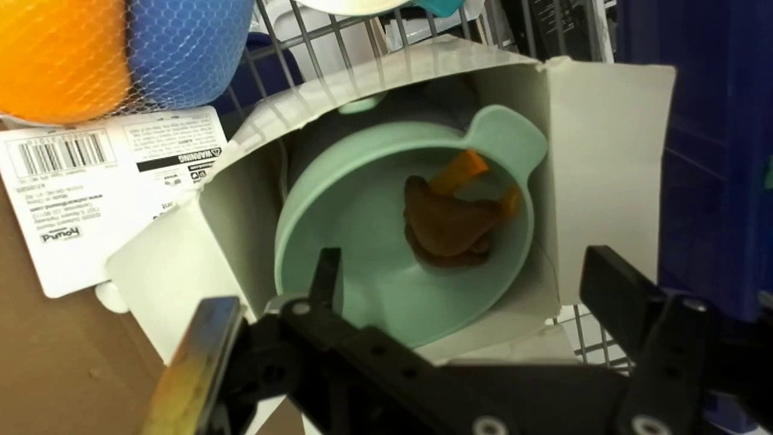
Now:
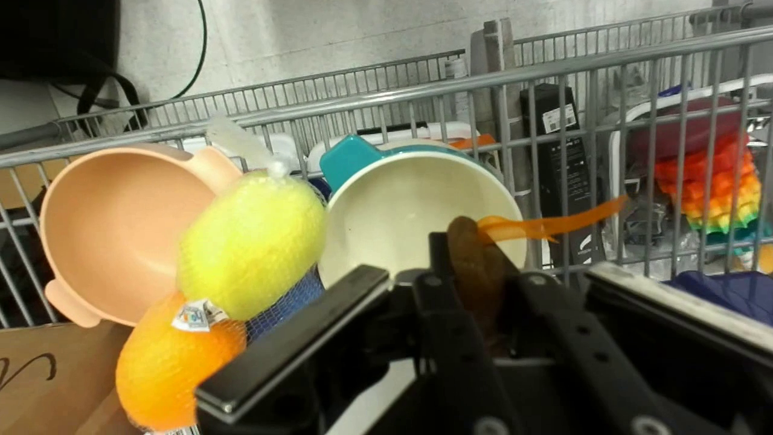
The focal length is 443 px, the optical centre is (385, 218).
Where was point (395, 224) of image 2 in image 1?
out of view
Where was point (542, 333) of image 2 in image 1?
on the gripper
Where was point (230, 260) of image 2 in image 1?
out of view
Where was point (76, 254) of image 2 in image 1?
out of view
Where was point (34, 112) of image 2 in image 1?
out of view
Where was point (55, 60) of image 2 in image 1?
out of view
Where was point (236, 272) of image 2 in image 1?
out of view
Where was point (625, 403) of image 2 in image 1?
on the gripper
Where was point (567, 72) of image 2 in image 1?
out of view
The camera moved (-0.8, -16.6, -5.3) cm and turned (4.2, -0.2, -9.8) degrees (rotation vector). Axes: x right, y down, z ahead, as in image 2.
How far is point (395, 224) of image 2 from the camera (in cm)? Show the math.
In image 1: out of view, so can't triangulate
Depth by eye ≈ 29.5 cm
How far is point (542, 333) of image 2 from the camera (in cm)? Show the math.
In image 1: it moves with the camera, so can't triangulate
Depth by eye ≈ 10.1 cm
